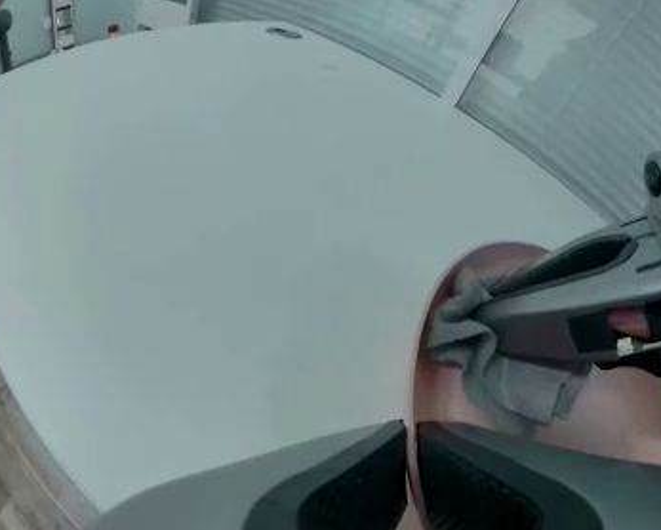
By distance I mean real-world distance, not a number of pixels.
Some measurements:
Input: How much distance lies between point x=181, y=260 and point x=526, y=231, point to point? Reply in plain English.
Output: I'd say 292 mm.
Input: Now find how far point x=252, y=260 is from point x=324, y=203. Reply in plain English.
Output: The distance is about 68 mm.
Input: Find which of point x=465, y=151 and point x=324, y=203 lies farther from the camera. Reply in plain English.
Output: That would be point x=465, y=151.
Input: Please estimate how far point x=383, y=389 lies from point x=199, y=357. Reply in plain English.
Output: They're about 83 mm apart.
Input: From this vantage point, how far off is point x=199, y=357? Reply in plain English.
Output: I'd say 118 mm.
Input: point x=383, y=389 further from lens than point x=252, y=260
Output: No.
